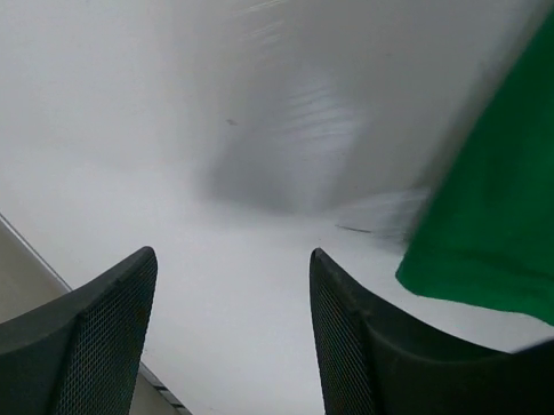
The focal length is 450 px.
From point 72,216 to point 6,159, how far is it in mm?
38

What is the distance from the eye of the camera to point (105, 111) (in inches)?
6.16

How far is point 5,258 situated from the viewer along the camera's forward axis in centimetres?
25.5

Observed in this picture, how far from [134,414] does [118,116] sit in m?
0.30

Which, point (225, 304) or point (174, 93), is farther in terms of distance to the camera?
point (225, 304)

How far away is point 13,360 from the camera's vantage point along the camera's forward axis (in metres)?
0.06

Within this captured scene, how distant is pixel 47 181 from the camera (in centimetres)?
19.2

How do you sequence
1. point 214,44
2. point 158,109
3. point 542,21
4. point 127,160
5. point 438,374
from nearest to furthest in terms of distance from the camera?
1. point 438,374
2. point 542,21
3. point 214,44
4. point 158,109
5. point 127,160

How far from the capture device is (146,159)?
0.548 ft

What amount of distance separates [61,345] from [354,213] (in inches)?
4.28

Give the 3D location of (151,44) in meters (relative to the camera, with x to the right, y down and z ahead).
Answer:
(-0.038, -0.050, 0.133)

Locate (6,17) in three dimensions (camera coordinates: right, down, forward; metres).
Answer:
(-0.089, -0.062, 0.140)

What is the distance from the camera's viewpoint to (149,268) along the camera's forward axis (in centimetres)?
13.7

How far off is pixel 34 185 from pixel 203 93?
0.351ft

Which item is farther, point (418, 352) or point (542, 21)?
point (542, 21)

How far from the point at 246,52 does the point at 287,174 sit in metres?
0.04

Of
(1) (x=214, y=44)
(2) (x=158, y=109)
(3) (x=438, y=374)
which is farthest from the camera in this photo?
(2) (x=158, y=109)

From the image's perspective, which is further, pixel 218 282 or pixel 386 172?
pixel 218 282

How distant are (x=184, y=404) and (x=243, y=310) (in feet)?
0.51

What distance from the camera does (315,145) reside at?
0.471ft

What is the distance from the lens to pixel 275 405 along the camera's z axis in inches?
11.28

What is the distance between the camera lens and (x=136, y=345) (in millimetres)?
122

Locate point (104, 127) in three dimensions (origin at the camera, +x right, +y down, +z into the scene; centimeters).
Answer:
(-6.4, -3.0, 16.2)
